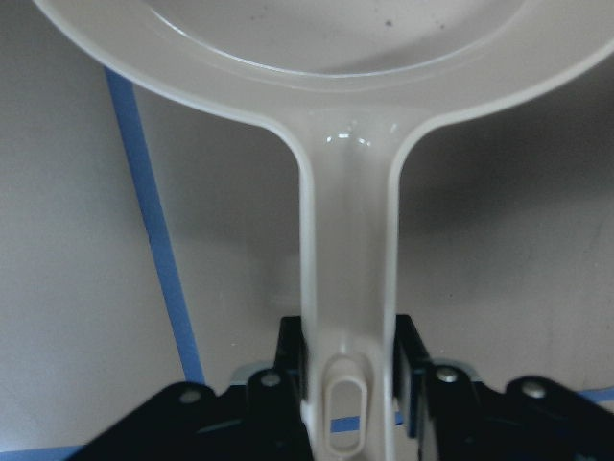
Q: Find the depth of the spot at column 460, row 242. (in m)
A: Measured from the camera, the spot at column 460, row 242 is 0.214 metres away.
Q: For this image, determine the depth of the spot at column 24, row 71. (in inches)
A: Looking through the camera, the spot at column 24, row 71 is about 7.2 inches away.
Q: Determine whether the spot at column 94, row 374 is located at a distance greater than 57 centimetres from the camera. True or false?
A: false
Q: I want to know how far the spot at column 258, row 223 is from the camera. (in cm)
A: The spot at column 258, row 223 is at a depth of 20.8 centimetres.
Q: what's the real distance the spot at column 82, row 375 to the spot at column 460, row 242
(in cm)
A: The distance of the spot at column 82, row 375 from the spot at column 460, row 242 is about 20.4 centimetres.
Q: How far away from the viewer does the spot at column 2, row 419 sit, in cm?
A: Looking through the camera, the spot at column 2, row 419 is about 24.1 centimetres away.
